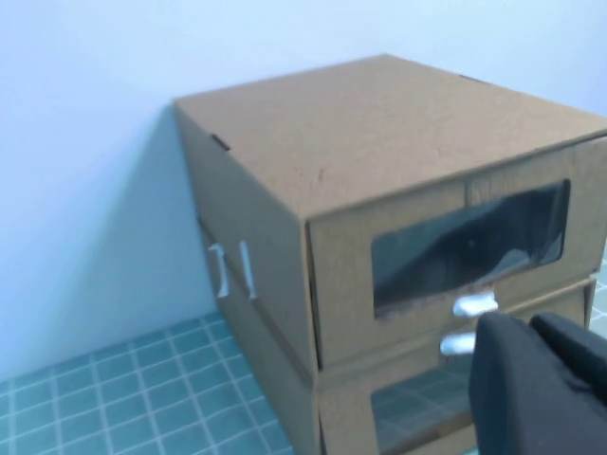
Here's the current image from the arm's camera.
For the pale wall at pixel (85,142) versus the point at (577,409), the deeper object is the pale wall at pixel (85,142).
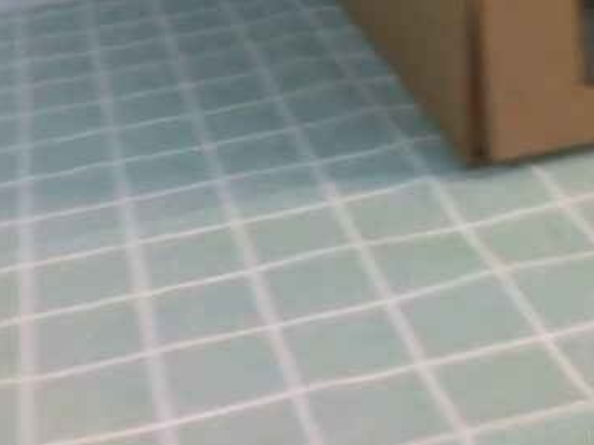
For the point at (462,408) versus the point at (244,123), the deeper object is the point at (244,123).
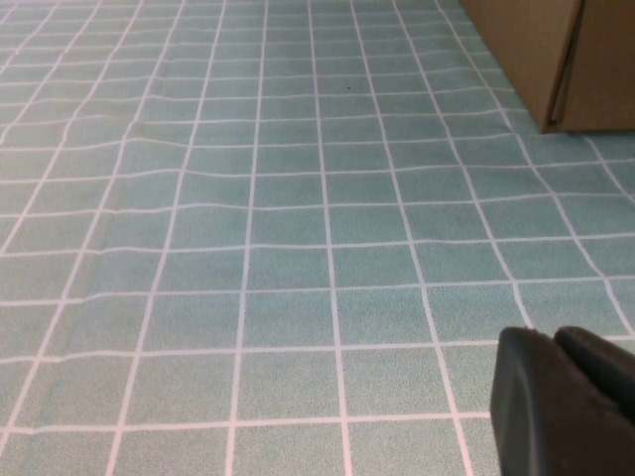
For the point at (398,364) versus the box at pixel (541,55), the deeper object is the box at pixel (541,55).
